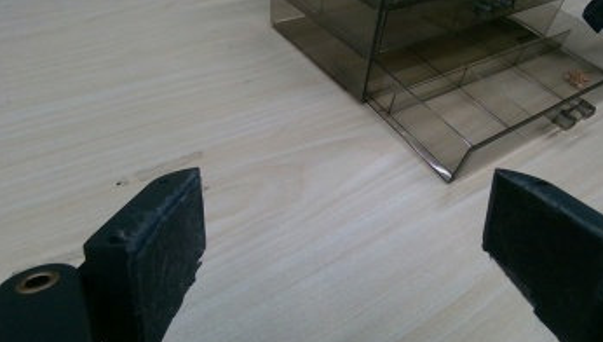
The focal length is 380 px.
1. Find a small glint and give the pixel.
(577, 79)
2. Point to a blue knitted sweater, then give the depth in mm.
I can't spot any blue knitted sweater.
